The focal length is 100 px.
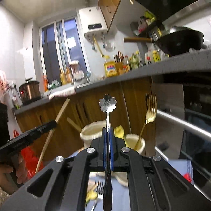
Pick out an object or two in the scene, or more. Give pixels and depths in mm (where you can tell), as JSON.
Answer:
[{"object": "steel handle", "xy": [197, 129]}, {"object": "gold fork", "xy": [150, 113], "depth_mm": 204}, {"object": "silver flower-headed spoon", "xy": [107, 104], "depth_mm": 155}, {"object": "yellow utensil", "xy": [91, 194]}, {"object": "cluttered counter", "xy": [124, 76], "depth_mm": 655}, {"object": "blue cloth", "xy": [179, 170]}]

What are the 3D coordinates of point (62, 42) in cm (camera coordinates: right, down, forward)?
(-73.6, -105.8, 131.9)

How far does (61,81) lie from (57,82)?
68 millimetres

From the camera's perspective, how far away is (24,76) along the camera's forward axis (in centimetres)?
105.6

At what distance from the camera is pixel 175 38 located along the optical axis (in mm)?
320

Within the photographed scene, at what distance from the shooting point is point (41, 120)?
2.699 feet

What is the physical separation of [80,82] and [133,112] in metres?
0.897

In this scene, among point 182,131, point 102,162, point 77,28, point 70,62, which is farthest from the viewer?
point 77,28

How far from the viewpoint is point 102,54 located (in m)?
1.302

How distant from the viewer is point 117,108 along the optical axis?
0.921 meters

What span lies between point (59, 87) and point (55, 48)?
717mm

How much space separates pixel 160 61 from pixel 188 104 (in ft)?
0.537

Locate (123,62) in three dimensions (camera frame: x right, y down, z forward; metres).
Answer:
(0.217, -0.521, 1.106)

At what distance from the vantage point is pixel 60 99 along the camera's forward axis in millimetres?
825

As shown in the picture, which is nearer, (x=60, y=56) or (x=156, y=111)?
(x=156, y=111)

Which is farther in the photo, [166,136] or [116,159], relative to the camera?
[166,136]

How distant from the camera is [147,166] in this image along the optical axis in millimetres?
64

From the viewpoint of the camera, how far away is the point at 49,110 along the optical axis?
0.824m
